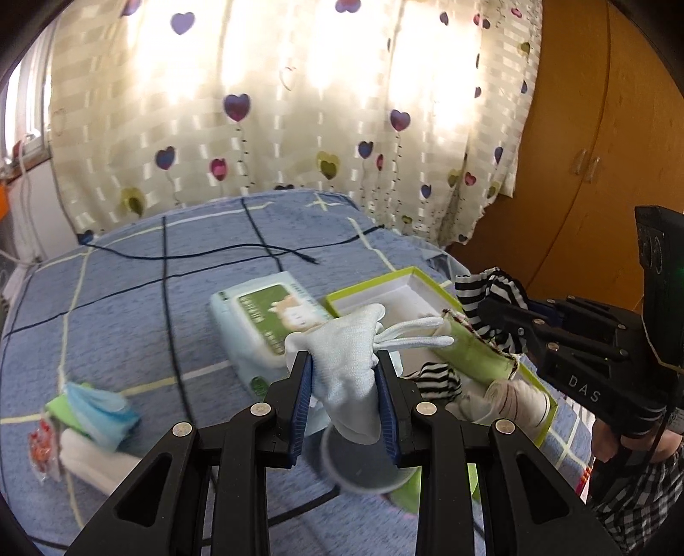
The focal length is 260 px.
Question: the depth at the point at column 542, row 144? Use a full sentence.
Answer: The distance from the camera to the point at column 542, row 144 comes out to 60.2 cm.

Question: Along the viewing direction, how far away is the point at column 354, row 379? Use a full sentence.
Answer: The point at column 354, row 379 sits 10.1 cm from the camera.

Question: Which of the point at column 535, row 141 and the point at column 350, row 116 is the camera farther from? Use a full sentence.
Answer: Between the point at column 535, row 141 and the point at column 350, row 116, the more distant from the lens is the point at column 535, row 141.

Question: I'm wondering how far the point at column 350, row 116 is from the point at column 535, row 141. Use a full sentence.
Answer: Taking depth into account, the point at column 535, row 141 and the point at column 350, row 116 are 67.9 cm apart.

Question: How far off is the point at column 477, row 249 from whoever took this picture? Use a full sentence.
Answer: Along the camera's viewing axis, the point at column 477, row 249 is 96.9 cm out.

